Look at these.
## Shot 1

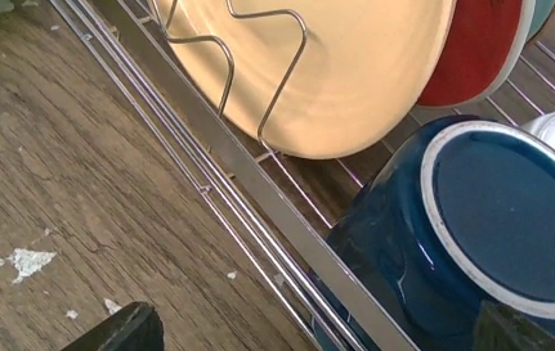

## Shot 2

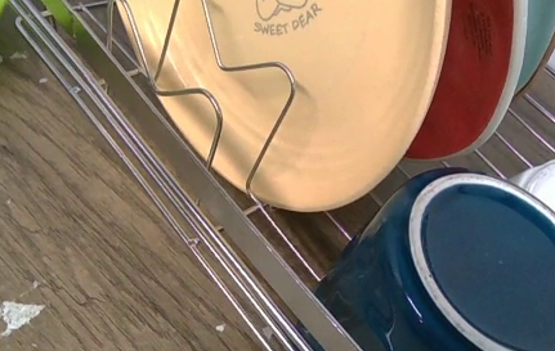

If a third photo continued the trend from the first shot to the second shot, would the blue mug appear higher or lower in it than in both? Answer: Lower.
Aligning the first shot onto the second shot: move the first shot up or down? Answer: Down.
